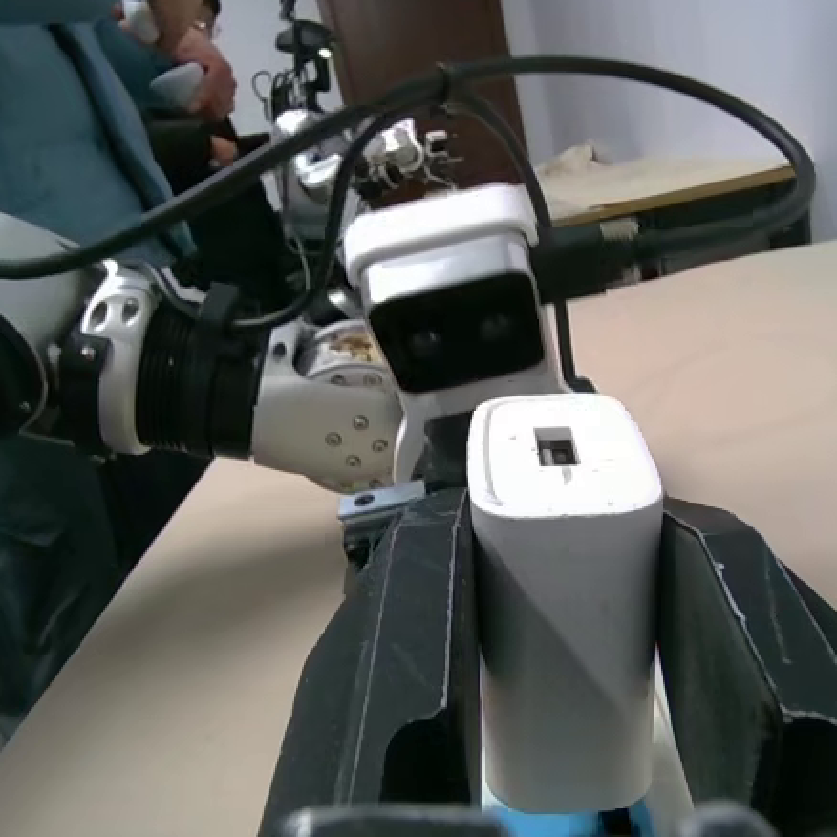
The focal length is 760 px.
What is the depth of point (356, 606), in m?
0.069
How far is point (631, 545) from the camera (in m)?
0.083
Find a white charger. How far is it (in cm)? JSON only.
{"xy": [560, 558], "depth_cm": 8.3}
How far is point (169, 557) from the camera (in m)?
0.369
